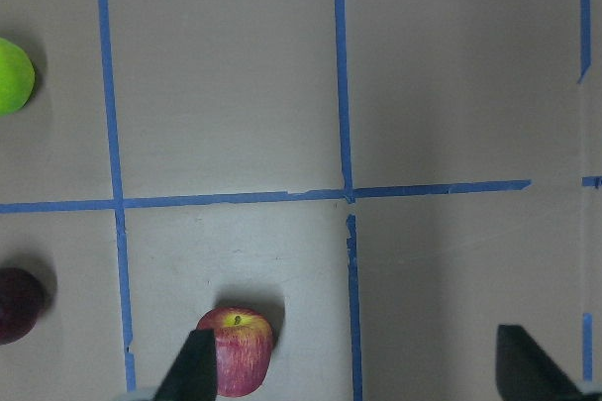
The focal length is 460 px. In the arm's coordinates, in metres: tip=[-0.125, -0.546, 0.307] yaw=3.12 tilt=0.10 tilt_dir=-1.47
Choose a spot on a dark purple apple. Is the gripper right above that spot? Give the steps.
Dark purple apple: pixel (21, 293)
Going straight down, the gripper lands at: (336, 223)
Error right in the image ≈ -0.307 m
Error up in the image ≈ -0.060 m
Image right, in the arm's axes = (cos(yaw), sin(yaw)) = (cos(3.12), sin(3.12)) = (-1.000, 0.022)
Image up, in the arm's axes = (-sin(yaw), cos(yaw)) = (-0.022, -1.000)
Move = error right · image right + error up · image up = -0.307 · (-1.000, 0.022) + (-0.060) · (-0.022, -1.000) = (0.308, 0.053) m
New position = tip + move = (-0.125, -0.546) + (0.308, 0.053) = (0.183, -0.493) m
Distance to move = √(0.308² + 0.053²) = 0.313 m
Lined up (within 0.02 m)? 0.313 ≥ 0.02, so no
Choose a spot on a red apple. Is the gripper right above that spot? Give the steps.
Red apple: pixel (243, 333)
Going straight down, the gripper lands at: (336, 223)
Error right in the image ≈ -0.087 m
Error up in the image ≈ -0.092 m
Image right, in the arm's axes = (cos(yaw), sin(yaw)) = (cos(3.12), sin(3.12)) = (-1.000, 0.022)
Image up, in the arm's axes = (-sin(yaw), cos(yaw)) = (-0.022, -1.000)
Move = error right · image right + error up · image up = -0.087 · (-1.000, 0.022) + (-0.092) · (-0.022, -1.000) = (0.089, 0.090) m
New position = tip + move = (-0.125, -0.546) + (0.089, 0.090) = (-0.036, -0.456) m
Distance to move = √(0.089² + 0.090²) = 0.127 m
Lined up (within 0.02 m)? 0.127 ≥ 0.02, so no
